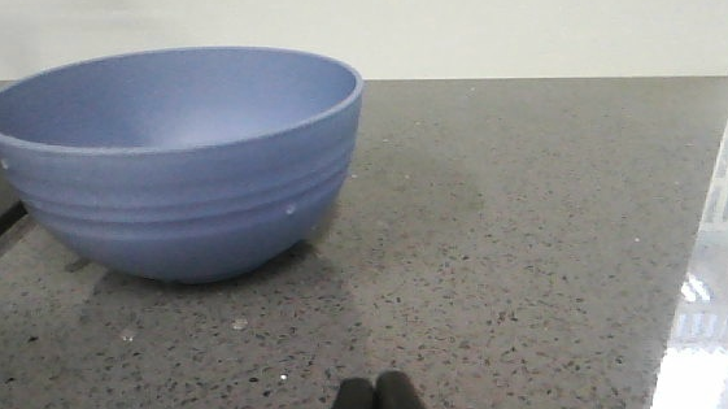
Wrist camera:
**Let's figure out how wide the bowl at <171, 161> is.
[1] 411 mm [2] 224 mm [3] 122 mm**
3

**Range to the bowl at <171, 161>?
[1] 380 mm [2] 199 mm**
2

